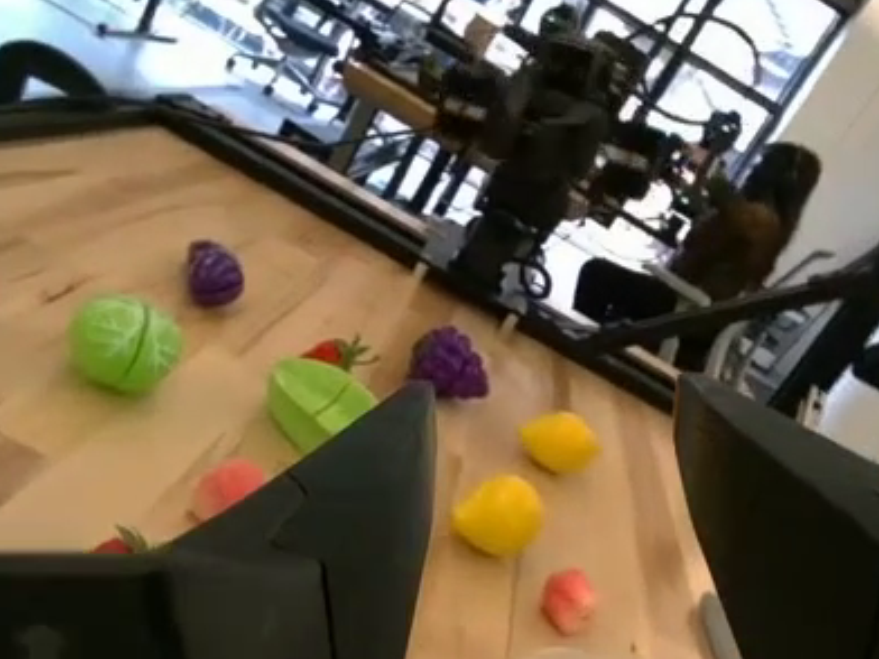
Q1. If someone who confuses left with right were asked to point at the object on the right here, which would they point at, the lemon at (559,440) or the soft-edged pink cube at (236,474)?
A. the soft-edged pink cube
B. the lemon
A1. A

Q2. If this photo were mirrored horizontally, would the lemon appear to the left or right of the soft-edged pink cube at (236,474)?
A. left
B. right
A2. A

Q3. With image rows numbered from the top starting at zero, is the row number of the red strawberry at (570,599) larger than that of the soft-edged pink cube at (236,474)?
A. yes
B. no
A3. A

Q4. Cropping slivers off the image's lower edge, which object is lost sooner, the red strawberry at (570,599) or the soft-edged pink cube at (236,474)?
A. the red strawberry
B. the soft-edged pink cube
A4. A

